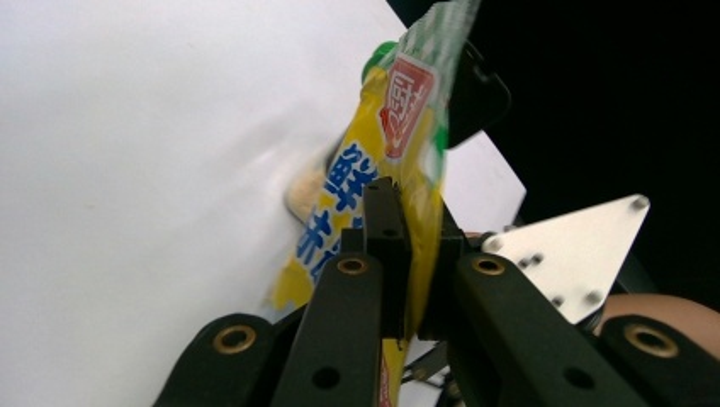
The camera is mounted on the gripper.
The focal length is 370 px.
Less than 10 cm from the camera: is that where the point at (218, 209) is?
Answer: nope
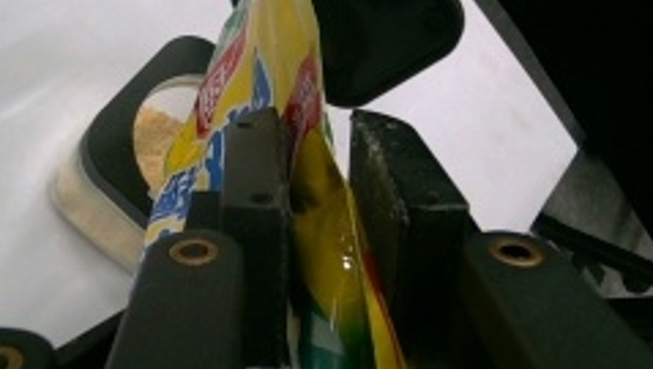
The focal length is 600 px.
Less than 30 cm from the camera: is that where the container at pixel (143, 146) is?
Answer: yep
